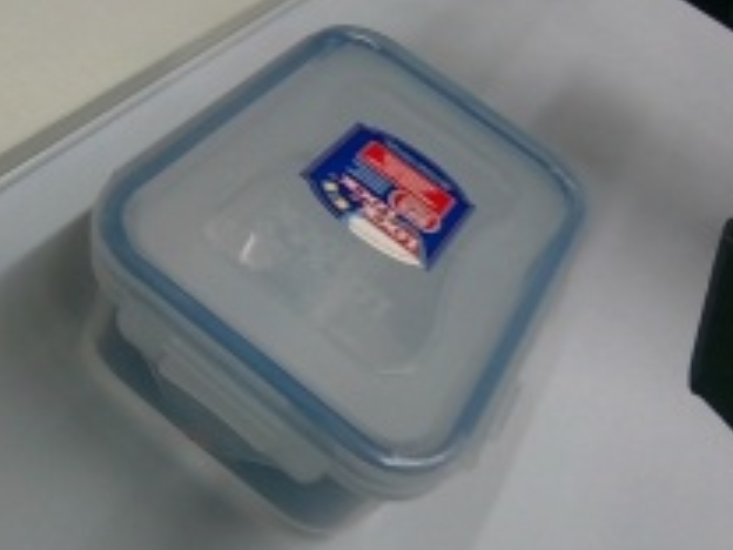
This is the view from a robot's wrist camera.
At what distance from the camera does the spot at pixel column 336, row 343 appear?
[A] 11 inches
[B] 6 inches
[B]
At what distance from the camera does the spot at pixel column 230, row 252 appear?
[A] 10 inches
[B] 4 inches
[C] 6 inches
[C]
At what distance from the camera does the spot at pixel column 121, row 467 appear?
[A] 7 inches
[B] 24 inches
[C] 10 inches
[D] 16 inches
[A]
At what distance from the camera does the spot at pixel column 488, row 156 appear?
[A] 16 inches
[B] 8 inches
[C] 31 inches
[B]
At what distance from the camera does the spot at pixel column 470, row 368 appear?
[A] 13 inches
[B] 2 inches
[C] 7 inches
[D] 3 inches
[C]
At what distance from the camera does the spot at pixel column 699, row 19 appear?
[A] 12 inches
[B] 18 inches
[B]
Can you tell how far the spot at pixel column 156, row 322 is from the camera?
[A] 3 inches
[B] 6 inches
[B]
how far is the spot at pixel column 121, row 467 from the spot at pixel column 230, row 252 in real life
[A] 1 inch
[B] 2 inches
[B]
